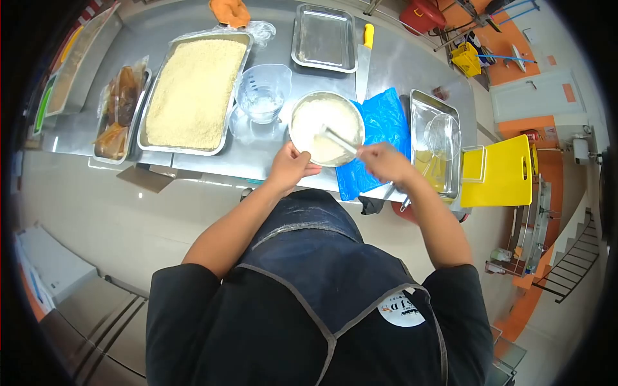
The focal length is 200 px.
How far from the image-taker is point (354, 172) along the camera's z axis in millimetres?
552

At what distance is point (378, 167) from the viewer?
0.369 meters

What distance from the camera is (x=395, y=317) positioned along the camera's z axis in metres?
0.187

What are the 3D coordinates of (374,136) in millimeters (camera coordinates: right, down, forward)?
(183, -182, 561)

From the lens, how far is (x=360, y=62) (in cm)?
53.8

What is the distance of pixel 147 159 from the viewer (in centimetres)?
44.1

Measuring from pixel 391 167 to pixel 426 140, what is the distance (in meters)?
0.422

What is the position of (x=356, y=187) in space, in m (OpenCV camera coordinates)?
(0.123, -0.024, 0.557)

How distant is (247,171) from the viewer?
1.731 ft

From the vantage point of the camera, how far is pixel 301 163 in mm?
416

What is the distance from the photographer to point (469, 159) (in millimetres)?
646

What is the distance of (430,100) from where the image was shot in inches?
25.87

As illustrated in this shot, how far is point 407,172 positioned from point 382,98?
1.156 feet

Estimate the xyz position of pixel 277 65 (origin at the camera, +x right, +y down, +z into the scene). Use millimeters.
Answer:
(-80, -292, 365)
